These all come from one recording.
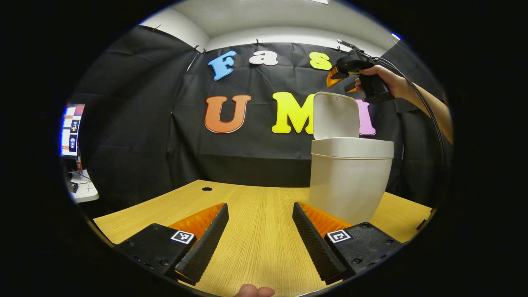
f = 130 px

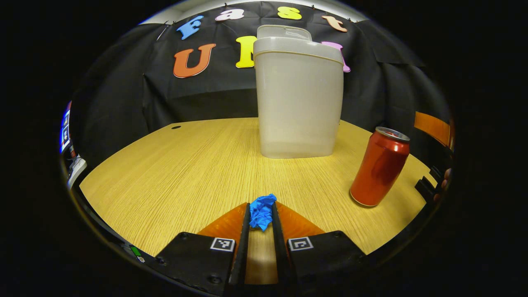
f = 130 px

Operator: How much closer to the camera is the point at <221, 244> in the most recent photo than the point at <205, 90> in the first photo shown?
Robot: 69.8 centimetres
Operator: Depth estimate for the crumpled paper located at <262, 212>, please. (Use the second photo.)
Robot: 13.2 centimetres
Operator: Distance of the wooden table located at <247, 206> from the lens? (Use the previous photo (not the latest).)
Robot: 41.8 centimetres
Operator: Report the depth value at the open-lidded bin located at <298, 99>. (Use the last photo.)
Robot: 20.5 centimetres
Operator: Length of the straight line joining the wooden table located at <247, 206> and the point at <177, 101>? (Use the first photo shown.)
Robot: 85.4 centimetres
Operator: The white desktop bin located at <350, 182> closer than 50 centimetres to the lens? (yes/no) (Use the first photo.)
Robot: Yes
